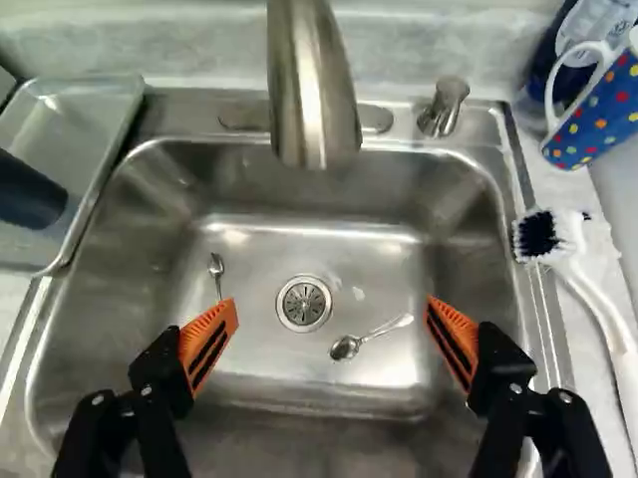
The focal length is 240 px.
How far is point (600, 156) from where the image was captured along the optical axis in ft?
1.002

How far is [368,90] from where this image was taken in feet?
1.245

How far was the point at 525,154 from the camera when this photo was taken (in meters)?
0.334

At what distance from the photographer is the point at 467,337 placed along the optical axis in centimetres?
13.0

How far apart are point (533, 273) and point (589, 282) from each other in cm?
5.0

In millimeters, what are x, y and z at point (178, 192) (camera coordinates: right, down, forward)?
(-272, -101, 433)

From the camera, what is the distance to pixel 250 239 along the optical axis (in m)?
0.508

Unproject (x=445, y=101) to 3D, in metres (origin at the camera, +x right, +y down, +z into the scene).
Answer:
(0.150, -0.190, 0.305)

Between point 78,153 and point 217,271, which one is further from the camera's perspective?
point 217,271

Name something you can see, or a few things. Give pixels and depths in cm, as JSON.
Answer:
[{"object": "soap pump", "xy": [441, 109], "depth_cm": 31.7}, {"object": "tray", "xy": [113, 119], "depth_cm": 35.9}, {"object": "faucet", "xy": [314, 90], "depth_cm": 11.8}, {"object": "sink", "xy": [374, 254], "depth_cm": 49.3}, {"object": "brush", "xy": [588, 284], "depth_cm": 25.1}]

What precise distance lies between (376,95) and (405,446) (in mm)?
511

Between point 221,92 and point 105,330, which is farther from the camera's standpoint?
point 221,92

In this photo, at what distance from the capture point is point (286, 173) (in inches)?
15.84

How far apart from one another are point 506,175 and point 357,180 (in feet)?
0.693

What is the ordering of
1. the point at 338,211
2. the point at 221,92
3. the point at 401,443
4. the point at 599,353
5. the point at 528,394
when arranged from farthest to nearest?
the point at 338,211 → the point at 221,92 → the point at 401,443 → the point at 599,353 → the point at 528,394

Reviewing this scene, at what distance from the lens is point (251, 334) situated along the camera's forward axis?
0.452m

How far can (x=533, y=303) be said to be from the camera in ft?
0.866

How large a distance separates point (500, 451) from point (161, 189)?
1.645 ft
